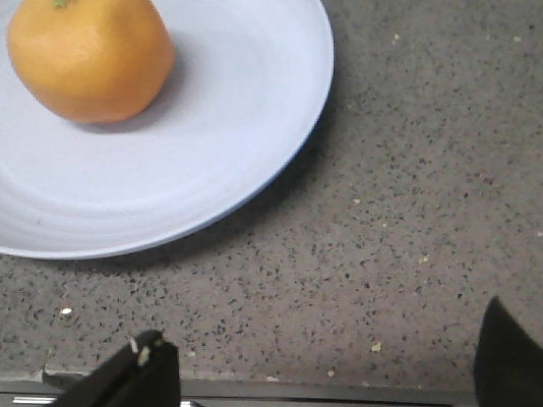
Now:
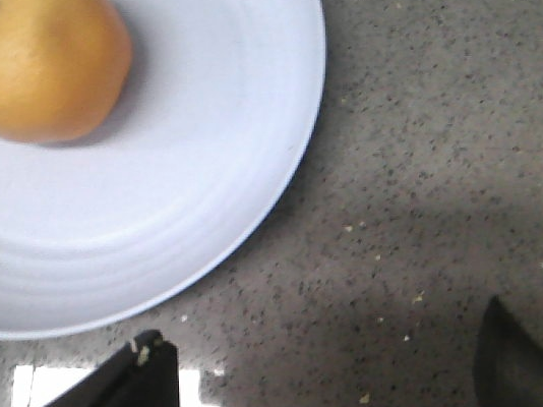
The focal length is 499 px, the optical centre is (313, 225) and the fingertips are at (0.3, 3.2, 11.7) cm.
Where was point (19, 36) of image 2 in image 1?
[91, 18]
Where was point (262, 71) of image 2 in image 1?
[281, 80]
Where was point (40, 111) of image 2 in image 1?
[99, 76]
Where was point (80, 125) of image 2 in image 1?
[129, 100]
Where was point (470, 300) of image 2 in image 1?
[473, 262]
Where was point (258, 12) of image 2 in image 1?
[278, 42]
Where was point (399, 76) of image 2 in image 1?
[396, 90]
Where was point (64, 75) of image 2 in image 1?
[122, 51]
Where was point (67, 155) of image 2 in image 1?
[110, 137]
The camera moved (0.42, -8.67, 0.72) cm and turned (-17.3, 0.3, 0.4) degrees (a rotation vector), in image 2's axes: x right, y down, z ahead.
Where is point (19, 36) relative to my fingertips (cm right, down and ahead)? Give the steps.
In image 1: (91, 18)
Lens distortion: small
With the camera's turn undone = (91, 18) rotated by (17.3, -0.3, -0.4) degrees = (40, -190)
Disparity in y = -190 − 36 = -226 px
Pixels from centre = -190 − 225 = -415 px
Depth = (focal length × move down − pixels from centre × move ahead) / disparity = (499 × (-8.67) − (-415) × 0.72) / (-226) = (-4326.33 − (-298.8)) / (-226) = -4027.53 / (-226) = 17.8 cm
Right of the camera = (x − centre x) × depth / focal length = (19 − 313) × 17.8 / 499 = -10.5 cm
Down from the camera = (y − centre y) × depth / focal length = (36 − 225) × 17.8 / 499 = -6.7 cm
Offset = (right, down, depth) − fingertips = (-10.5, -6.7, 17.8) − (0.3, 3.2, 11.7) = (-10.8, -9.9, 6.1) cm
If I closed now, would that point be between the fingertips? no
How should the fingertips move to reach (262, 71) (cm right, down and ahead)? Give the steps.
In image 1: (281, 80)
Lens distortion: small
With the camera's turn undone = (281, 80) rotated by (17.3, -0.3, -0.4) degrees = (272, -105)
Disparity in y = -105 − 71 = -176 px
Pixels from centre = -105 − 225 = -330 px
Depth = (focal length × move down − pixels from centre × move ahead) / disparity = (499 × (-8.67) − (-330) × 0.72) / (-176) = (-4326.33 − (-237.6)) / (-176) = -4088.73 / (-176) = 23.2 cm
Right of the camera = (x − centre x) × depth / focal length = (262 − 313) × 23.2 / 499 = -2.4 cm
Down from the camera = (y − centre y) × depth / focal length = (71 − 225) × 23.2 / 499 = -7.2 cm
Offset = (right, down, depth) − fingertips = (-2.4, -7.2, 23.2) − (0.3, 3.2, 11.7) = (-2.7, -10.4, 11.5) cm
If I closed now, would that point be between the fingertips? no
